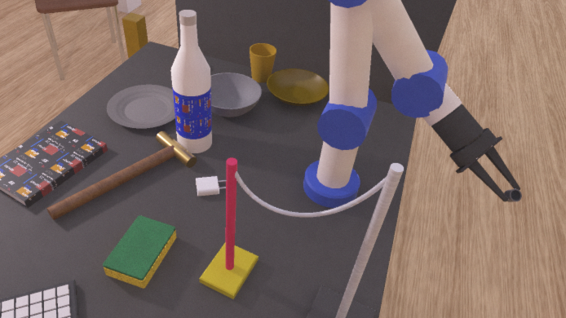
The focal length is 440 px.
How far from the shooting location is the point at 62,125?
0.94 m

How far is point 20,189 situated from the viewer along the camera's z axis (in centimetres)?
80.1

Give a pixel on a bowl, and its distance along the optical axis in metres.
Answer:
[233,94], 1.107 metres

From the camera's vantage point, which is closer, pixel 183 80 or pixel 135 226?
pixel 135 226

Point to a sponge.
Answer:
[140, 251]

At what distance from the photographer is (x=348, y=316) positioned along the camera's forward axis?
0.69 m

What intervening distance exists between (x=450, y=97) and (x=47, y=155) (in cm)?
77.6

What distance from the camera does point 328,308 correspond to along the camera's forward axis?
0.69 meters

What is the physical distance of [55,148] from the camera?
0.89 m

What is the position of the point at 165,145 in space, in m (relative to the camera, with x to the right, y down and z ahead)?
(-0.251, -0.029, 0.930)

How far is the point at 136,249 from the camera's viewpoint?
28.27 inches

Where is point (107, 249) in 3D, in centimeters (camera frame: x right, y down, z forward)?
(-30.4, 15.7, 74.7)

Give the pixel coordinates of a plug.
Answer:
(208, 186)

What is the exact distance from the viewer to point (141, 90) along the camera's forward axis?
107.7cm

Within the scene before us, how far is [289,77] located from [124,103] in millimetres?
431

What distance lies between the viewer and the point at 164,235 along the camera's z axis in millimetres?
745

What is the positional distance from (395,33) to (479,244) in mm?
1657

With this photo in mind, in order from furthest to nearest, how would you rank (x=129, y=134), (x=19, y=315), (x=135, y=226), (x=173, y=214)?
1. (x=129, y=134)
2. (x=173, y=214)
3. (x=135, y=226)
4. (x=19, y=315)

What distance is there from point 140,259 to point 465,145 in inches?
22.50

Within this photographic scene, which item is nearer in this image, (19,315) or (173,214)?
(19,315)

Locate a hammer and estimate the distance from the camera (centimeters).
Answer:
[125,175], 84.9 centimeters
